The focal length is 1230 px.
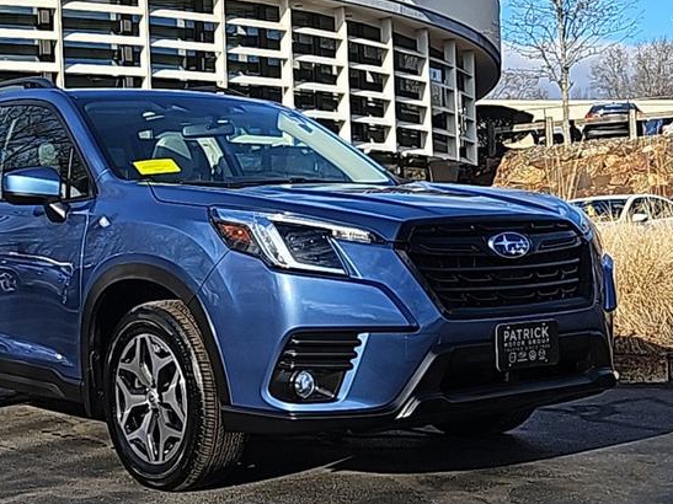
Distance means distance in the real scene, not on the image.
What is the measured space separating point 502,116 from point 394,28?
18.9 m

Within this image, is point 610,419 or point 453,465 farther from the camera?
point 610,419

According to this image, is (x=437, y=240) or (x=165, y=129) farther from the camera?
(x=165, y=129)

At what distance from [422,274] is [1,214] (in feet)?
7.84

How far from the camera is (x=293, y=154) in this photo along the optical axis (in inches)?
237

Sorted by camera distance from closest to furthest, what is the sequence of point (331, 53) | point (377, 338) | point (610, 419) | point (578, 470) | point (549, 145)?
point (377, 338), point (578, 470), point (610, 419), point (331, 53), point (549, 145)

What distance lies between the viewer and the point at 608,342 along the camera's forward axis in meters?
5.41

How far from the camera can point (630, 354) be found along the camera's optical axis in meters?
8.56

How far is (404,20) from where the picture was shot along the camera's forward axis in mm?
30355

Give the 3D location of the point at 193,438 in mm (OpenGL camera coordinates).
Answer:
(-560, -734, -4791)

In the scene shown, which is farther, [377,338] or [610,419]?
[610,419]

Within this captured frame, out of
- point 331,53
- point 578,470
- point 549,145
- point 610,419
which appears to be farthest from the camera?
point 549,145

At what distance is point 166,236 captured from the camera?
4.91m

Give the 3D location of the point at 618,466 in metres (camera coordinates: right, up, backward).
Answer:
(1.24, -0.95, -5.52)

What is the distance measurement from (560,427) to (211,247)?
264 centimetres

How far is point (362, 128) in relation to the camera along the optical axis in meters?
29.3

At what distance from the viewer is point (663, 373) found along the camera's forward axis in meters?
8.35

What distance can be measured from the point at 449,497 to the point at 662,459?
51.1 inches

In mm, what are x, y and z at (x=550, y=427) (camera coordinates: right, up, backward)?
(1119, -922, -6561)

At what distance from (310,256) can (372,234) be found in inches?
9.6

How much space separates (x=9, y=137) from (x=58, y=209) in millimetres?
962

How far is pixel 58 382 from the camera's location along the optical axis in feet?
18.1

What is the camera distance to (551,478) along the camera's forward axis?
207 inches
